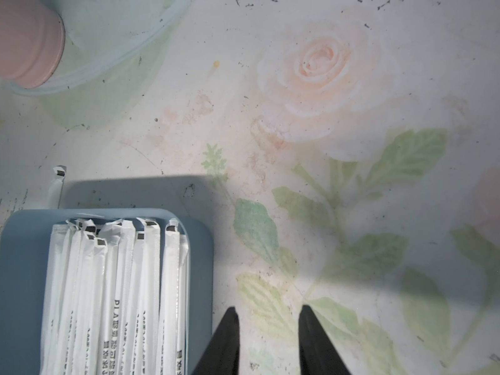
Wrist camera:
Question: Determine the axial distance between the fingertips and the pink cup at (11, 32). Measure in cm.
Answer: Still 18.6 centimeters.

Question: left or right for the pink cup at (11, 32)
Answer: The answer is left.

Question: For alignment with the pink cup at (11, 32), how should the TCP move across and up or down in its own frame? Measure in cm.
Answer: It's 24.7 centimeters left and 12.8 centimeters up.

